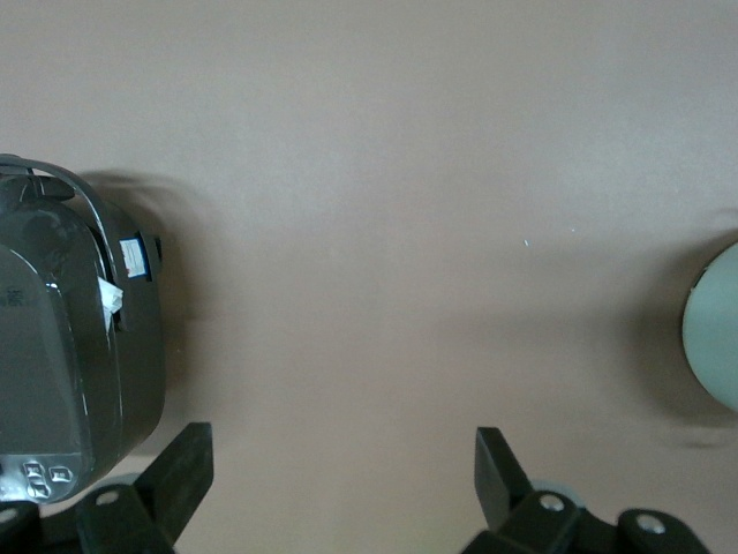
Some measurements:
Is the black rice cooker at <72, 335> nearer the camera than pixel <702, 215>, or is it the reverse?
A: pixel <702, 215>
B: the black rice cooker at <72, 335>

B

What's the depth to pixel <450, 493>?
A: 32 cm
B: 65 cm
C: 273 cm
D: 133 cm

B

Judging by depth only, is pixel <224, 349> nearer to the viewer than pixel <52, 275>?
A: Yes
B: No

B

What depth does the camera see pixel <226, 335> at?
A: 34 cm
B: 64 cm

B

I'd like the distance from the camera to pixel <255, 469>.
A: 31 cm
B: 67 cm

B

